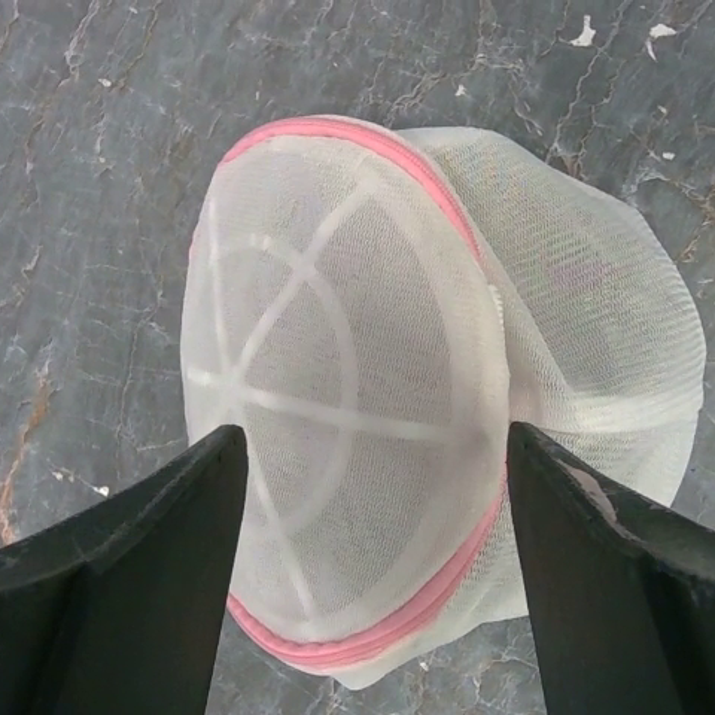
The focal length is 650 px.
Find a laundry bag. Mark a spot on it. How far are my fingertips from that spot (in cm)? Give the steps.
Where the fingertips would meet: at (374, 440), depth ~ 14.9 cm
Laundry bag: at (435, 297), depth ~ 16.5 cm
Ahead = object depth - fingertip depth = 16.5 - 14.9 = 1.6 cm
Right of the fingertips ~ 1.6 cm
Down from the fingertips ~ -3.4 cm
Straight-line distance = sqrt(ahead**2 + right**2 + down**2) = sqrt(1.6**2 + 1.6**2 + (-3.4)**2) = 4.1 cm
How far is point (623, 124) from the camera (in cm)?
22.2
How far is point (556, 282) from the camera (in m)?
0.18
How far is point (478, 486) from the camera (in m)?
0.16
